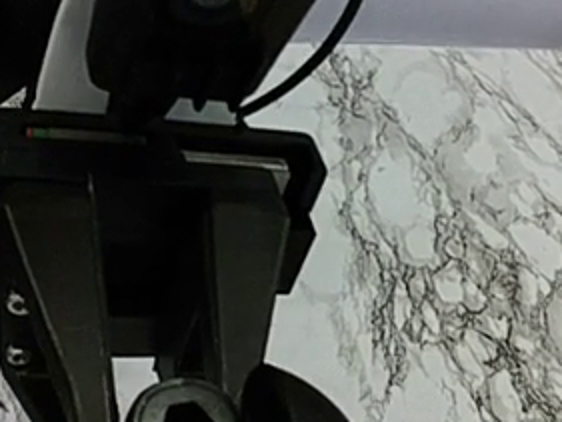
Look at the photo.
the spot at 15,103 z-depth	27.4 centimeters.
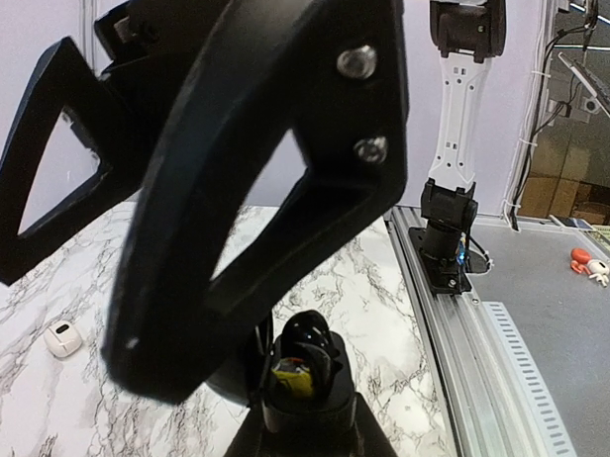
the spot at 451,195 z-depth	45.4 centimeters.
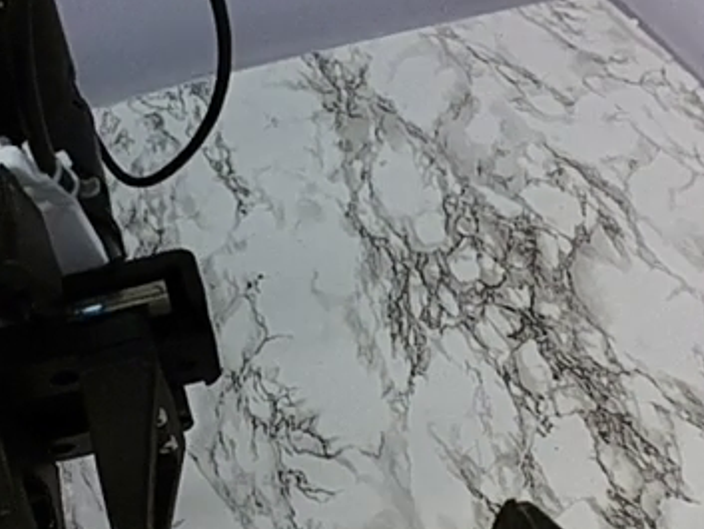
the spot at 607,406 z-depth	42.2 centimeters.
